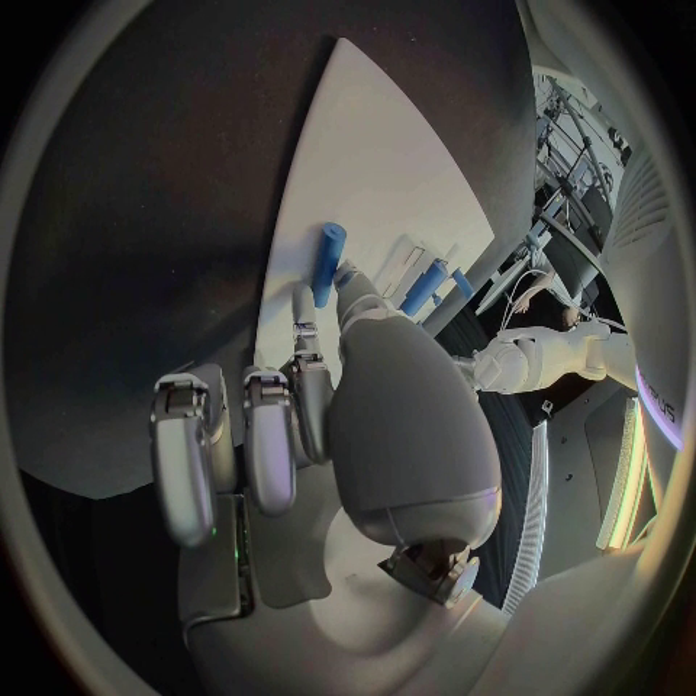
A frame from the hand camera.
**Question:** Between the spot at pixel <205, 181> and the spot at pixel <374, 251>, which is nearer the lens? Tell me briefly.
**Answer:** Should be the spot at pixel <205, 181>.

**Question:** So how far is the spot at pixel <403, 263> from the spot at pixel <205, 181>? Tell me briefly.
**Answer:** Looks like 15.5 centimetres.

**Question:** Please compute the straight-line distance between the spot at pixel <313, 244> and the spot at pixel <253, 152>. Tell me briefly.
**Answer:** About 5.9 centimetres.

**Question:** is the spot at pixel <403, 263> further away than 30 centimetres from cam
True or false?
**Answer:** False

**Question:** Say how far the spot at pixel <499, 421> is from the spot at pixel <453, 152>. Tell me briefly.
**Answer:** It comes to 205.4 centimetres.

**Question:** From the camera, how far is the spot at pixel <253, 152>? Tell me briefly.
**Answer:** That's 6.1 centimetres.

